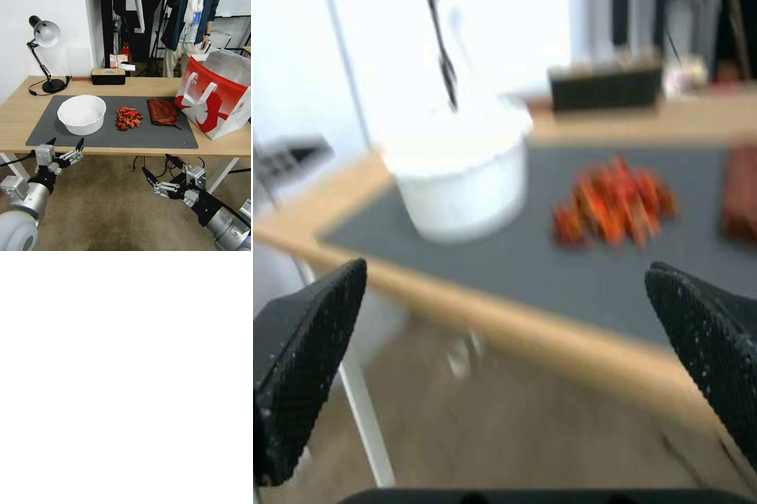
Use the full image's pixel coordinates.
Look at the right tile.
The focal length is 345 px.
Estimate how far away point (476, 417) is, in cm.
120.7
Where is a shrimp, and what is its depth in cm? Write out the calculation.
Position in the image: (613, 203)
Edges: (562, 202), (675, 201)
Apparent size = √((675 - 562)² + (202 - 201)²) = 113 px
Real size ≈ 14.5 cm
Distance = focal length × real size / apparent size = 345 × 14.5 / 113 = 44.3 cm
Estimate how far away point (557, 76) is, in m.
0.79
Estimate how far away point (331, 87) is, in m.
1.23
